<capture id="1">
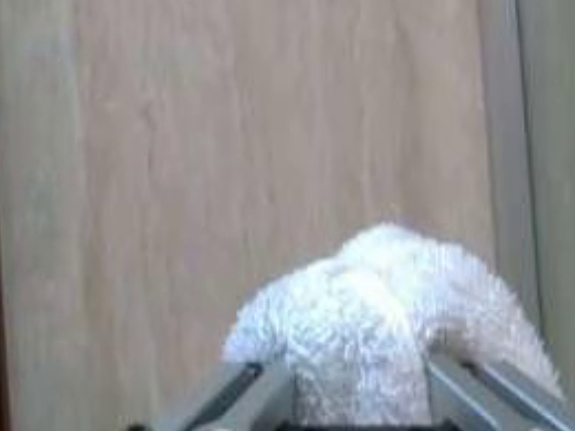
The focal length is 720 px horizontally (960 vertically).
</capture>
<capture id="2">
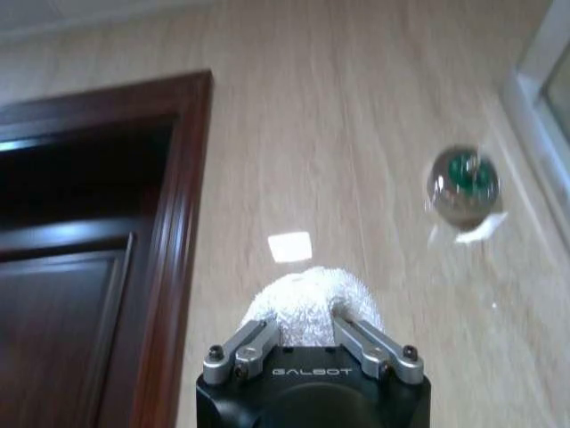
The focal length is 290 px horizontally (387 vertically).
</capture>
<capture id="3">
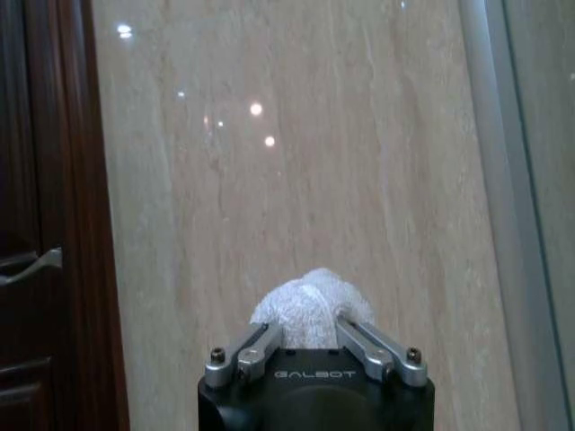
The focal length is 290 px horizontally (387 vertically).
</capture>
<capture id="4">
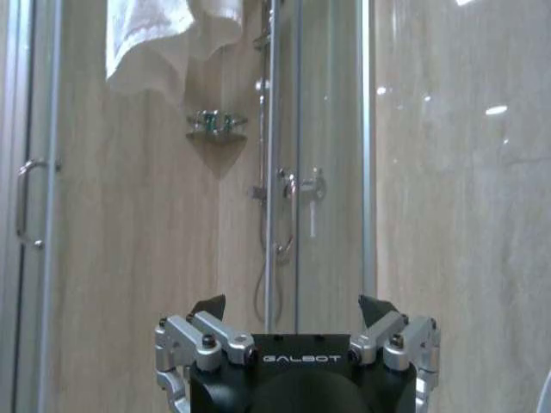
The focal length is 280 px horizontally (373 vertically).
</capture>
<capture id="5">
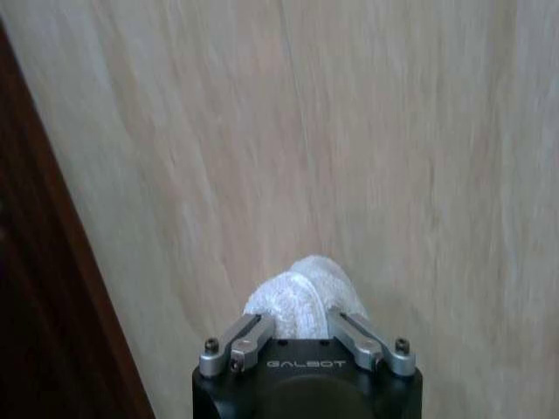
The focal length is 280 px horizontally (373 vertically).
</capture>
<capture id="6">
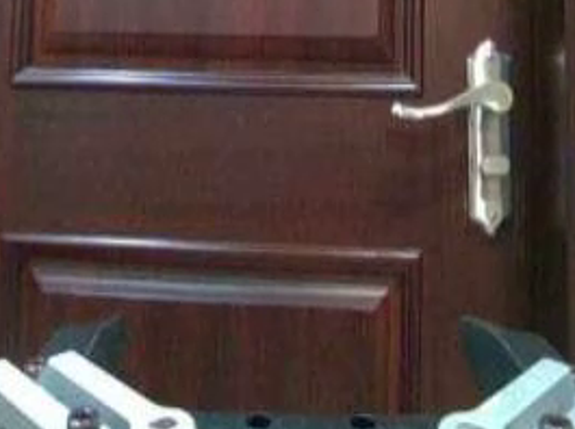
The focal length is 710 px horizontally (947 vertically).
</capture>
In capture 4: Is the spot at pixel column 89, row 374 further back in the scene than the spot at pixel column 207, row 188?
no
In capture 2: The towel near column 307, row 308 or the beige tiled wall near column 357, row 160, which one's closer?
the towel
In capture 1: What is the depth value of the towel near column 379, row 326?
7.0 inches
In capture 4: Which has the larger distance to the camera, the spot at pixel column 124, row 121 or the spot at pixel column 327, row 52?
the spot at pixel column 124, row 121
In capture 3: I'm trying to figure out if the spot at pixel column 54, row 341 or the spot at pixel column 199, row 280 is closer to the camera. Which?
the spot at pixel column 199, row 280
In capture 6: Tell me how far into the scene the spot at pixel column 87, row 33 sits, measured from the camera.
29.4 inches
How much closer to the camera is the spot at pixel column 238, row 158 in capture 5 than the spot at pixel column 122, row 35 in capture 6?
18.8 inches
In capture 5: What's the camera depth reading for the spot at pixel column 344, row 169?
10.5 inches
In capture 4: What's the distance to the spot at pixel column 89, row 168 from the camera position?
43.1 inches
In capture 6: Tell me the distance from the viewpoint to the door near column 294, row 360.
29.2 inches
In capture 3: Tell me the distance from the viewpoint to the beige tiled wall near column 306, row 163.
15.2 inches
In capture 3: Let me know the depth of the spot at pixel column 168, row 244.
15.2 inches
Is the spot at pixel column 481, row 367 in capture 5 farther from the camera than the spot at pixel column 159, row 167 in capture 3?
no
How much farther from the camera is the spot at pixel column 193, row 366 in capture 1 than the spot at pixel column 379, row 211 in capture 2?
11.6 inches
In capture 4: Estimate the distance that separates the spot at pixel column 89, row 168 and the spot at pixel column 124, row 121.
8.2 inches
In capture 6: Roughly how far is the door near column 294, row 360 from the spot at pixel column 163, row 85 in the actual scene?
10.0 inches
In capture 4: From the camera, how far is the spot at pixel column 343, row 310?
39.5 inches
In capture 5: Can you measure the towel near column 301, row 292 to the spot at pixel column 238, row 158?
5.3 inches
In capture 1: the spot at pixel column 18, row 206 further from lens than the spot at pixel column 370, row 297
yes
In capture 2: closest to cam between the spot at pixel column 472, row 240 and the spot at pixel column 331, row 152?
the spot at pixel column 472, row 240
